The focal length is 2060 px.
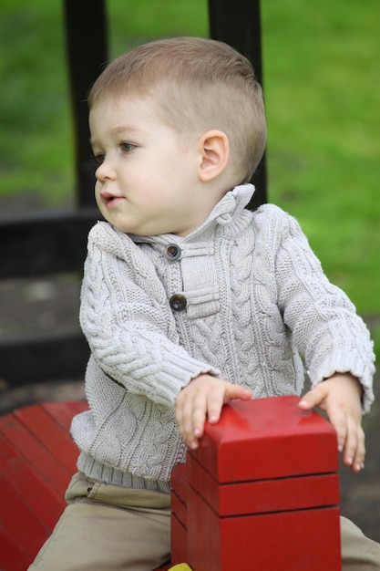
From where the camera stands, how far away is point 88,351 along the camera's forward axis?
9164mm

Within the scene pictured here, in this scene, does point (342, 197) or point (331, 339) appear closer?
point (331, 339)

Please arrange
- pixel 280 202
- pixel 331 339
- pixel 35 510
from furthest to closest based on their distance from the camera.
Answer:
1. pixel 280 202
2. pixel 35 510
3. pixel 331 339

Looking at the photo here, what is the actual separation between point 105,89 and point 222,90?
23cm

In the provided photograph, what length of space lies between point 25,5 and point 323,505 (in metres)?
17.3

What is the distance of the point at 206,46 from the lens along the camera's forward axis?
4145 mm

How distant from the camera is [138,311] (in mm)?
3838

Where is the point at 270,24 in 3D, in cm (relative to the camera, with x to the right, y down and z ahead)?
(71, -233, 1841)

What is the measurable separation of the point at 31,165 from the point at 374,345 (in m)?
6.38

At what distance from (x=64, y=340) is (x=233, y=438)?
6220mm

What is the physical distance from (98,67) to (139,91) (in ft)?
15.5

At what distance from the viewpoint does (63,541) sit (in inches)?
161

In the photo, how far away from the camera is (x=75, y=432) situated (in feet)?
14.0

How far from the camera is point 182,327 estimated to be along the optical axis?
397 centimetres

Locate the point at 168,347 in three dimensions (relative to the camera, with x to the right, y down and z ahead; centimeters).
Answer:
(-4, 11, 357)

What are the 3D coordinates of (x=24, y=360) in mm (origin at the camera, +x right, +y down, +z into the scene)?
(-735, 333, 9156)

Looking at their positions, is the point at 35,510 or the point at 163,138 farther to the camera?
the point at 35,510

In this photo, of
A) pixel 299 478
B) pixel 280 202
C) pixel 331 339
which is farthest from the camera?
pixel 280 202

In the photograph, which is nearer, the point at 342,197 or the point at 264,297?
the point at 264,297

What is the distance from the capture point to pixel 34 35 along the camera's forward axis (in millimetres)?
18750

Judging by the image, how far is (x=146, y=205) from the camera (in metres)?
3.92

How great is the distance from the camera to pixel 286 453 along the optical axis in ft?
9.55

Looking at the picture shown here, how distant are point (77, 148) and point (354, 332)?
17.4ft
